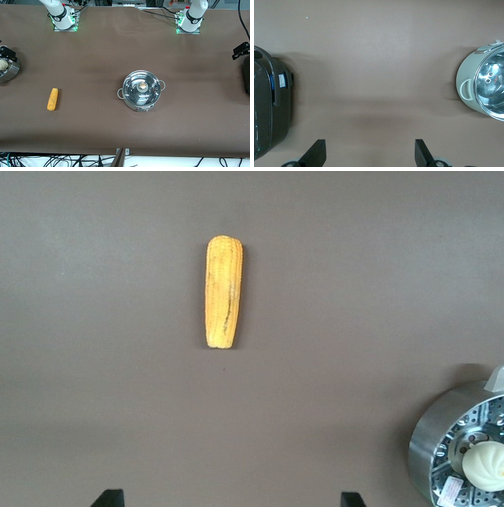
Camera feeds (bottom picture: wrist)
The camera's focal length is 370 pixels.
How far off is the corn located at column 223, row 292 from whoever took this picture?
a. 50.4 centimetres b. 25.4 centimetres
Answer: a. 50.4 centimetres
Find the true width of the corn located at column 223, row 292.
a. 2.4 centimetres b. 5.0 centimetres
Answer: b. 5.0 centimetres
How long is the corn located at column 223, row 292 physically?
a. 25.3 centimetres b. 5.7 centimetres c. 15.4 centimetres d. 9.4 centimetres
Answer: c. 15.4 centimetres
